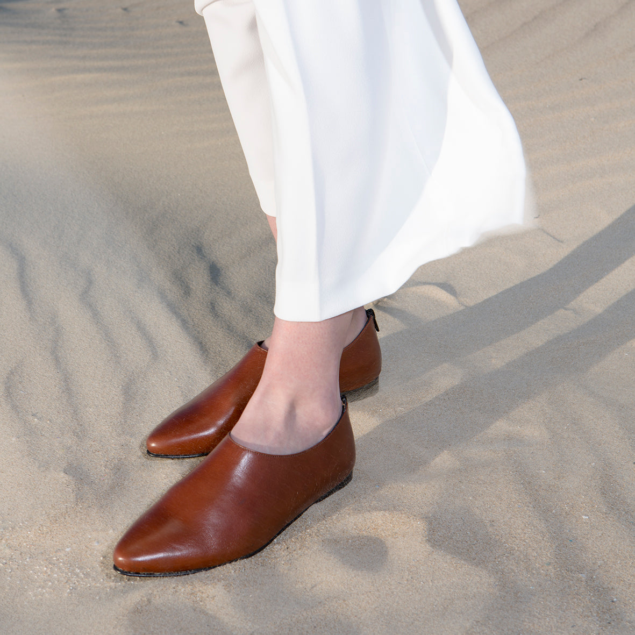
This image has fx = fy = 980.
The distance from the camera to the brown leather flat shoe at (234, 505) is 87.1 centimeters.
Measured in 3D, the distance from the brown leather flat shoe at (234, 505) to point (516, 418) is 34.7 centimeters.
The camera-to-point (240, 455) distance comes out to 88.0 centimeters.
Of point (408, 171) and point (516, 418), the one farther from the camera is point (516, 418).
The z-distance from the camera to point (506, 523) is 90.2 centimeters.
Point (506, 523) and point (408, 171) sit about 33.5 centimeters from each other.
